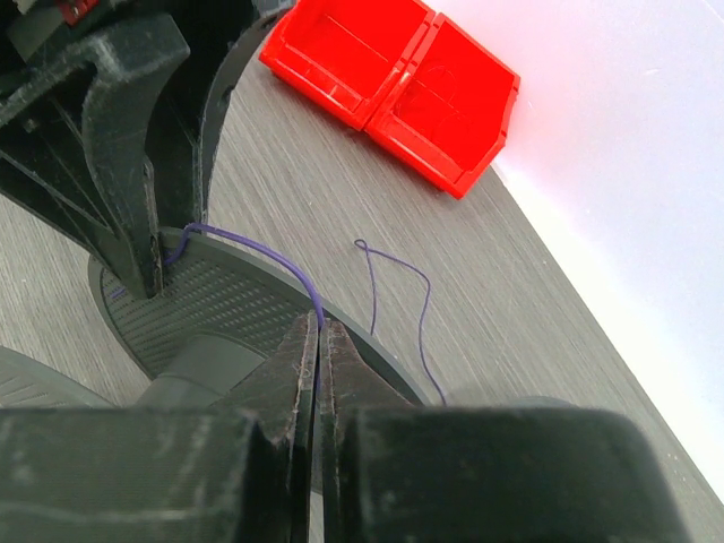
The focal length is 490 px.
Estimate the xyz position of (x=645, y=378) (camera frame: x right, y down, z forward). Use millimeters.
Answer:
(303, 115, 544)

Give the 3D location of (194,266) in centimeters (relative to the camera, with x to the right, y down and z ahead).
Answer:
(-6.6, -0.2, 18.7)

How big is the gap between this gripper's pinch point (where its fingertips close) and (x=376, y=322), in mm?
268

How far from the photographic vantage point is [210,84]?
146mm

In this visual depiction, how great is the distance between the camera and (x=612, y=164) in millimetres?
531

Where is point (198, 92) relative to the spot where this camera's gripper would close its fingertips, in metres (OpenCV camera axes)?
(-0.037, -0.073, 0.000)

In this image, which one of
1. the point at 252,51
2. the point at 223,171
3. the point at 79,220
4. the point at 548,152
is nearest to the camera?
the point at 252,51

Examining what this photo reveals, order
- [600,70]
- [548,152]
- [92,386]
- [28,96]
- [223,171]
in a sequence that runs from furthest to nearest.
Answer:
[548,152], [600,70], [223,171], [92,386], [28,96]

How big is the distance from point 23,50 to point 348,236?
34.0 centimetres

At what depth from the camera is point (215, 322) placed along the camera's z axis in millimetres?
204

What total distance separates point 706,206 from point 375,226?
1.031 ft

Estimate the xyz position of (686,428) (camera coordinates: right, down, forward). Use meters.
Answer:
(0.340, 0.165, 0.535)

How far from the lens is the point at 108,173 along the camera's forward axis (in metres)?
0.13

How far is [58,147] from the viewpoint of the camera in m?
0.15

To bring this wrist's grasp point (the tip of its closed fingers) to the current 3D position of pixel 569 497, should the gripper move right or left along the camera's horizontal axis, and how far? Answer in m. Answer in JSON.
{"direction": "right", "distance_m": 0.027}

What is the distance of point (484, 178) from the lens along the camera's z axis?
581 millimetres

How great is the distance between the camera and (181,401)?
198 mm

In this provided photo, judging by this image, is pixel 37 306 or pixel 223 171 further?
pixel 223 171

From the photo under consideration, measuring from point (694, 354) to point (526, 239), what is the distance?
0.20 metres

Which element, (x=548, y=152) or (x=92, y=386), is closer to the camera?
(x=92, y=386)

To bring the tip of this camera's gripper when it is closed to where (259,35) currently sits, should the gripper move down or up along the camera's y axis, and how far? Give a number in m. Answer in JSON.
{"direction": "up", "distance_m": 0.087}

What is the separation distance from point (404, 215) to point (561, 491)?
46.5cm

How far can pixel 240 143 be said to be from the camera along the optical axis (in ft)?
1.42

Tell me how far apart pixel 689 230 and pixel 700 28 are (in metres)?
0.18

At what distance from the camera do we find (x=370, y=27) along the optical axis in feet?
1.87

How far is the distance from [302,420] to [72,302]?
0.960 ft

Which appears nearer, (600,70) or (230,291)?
(230,291)
